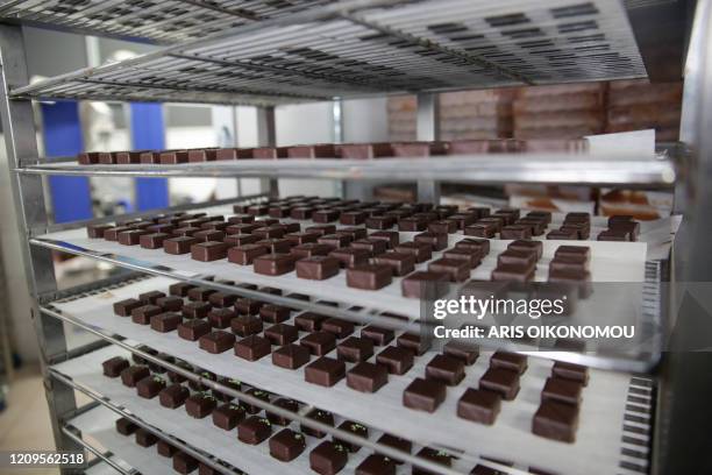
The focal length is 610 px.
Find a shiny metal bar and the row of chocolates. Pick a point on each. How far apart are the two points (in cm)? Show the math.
Shiny metal bar: at (415, 171), depth ≈ 48.5 cm
Row of chocolates: at (328, 153), depth ≈ 58.7 cm
Difference across the image ≈ 7.9 cm
Depth difference = 58.7 - 48.5 = 10.2 cm
Total distance = √(difference across the image² + depth difference²) = √(7.9² + 10.2²) = 12.9 cm
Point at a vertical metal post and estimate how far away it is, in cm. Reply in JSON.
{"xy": [428, 135], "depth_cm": 91.3}
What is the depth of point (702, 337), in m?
0.45
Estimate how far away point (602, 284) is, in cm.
56.9
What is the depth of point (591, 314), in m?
0.53
